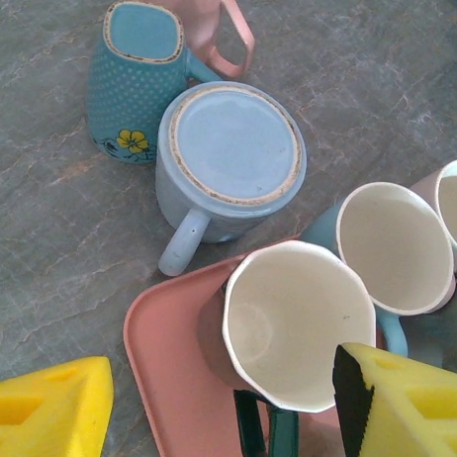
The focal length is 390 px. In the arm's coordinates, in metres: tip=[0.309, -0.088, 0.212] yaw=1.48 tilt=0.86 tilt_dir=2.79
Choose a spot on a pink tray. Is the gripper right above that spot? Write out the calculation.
Pink tray: at (189, 405)
Going straight down, the gripper lands at: (145, 370)
Error right in the picture ≈ 0.031 m
Error up in the picture ≈ -0.022 m
Picture right, in the arm's axes = (cos(yaw), sin(yaw)) = (cos(1.48), sin(1.48)) = (0.091, 0.996)
Picture up, in the arm's axes = (-sin(yaw), cos(yaw)) = (-0.996, 0.091)
Move = error right · picture right + error up · picture up = 0.031 · (0.091, 0.996) + (-0.022) · (-0.996, 0.091) = (0.025, 0.029) m
Target = tip + move = (0.309, -0.088) + (0.025, 0.029) = (0.334, -0.059) m
Length of the move = √(0.025² + 0.029²) = 0.038 m
Lined up (within 0.02 m)? 0.038 ≥ 0.02, so no
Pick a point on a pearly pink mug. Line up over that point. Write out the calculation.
Pearly pink mug: at (196, 2)
Going straight down, the gripper lands at: (145, 370)
Error right in the picture ≈ 0.014 m
Error up in the picture ≈ 0.248 m
Picture right, in the arm's axes = (cos(yaw), sin(yaw)) = (cos(1.48), sin(1.48)) = (0.091, 0.996)
Picture up, in the arm's axes = (-sin(yaw), cos(yaw)) = (-0.996, 0.091)
Move = error right · picture right + error up · picture up = 0.014 · (0.091, 0.996) + 0.248 · (-0.996, 0.091) = (-0.246, 0.037) m
Target = tip + move = (0.309, -0.088) + (-0.246, 0.037) = (0.063, -0.051) m
Length of the move = √((-0.246)² + 0.037²) = 0.249 m
Already lined up (within 0.02 m)? 0.249 ≥ 0.02, so no
